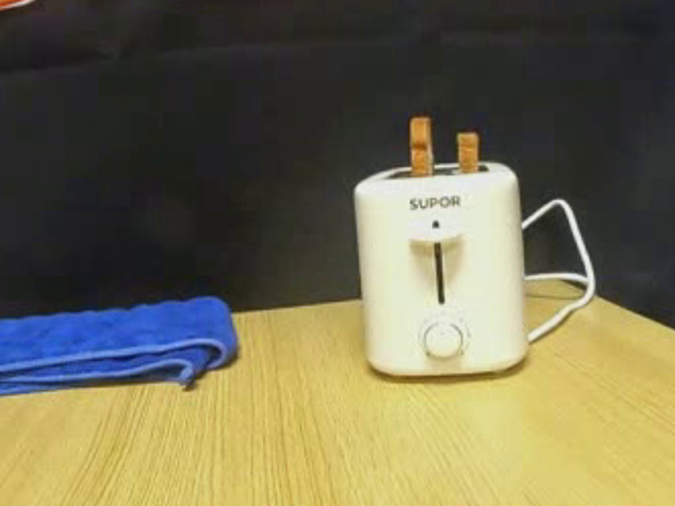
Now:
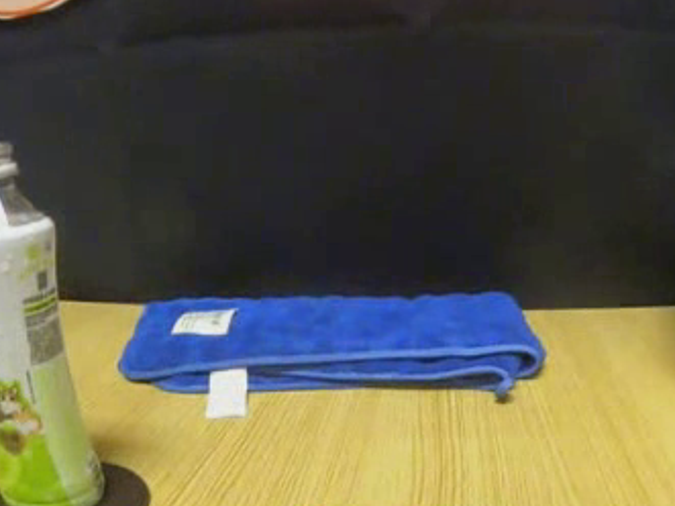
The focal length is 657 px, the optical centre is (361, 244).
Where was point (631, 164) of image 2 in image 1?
[317, 165]
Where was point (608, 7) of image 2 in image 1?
[286, 22]
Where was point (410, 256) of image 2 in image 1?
[122, 270]
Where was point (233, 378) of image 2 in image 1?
out of view
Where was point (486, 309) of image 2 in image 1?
[193, 311]
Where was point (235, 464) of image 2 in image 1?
out of view
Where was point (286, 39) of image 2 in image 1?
out of view
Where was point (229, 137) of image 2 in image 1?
out of view
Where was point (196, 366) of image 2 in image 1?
out of view
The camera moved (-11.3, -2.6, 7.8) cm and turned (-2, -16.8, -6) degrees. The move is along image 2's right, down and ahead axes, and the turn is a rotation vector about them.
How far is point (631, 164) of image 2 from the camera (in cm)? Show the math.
In image 1: (317, 165)
Lens distortion: too large to triangulate
Depth ~ 67.3 cm
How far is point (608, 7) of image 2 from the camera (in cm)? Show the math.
In image 1: (286, 22)
Lens distortion: too large to triangulate
Depth ~ 62.5 cm
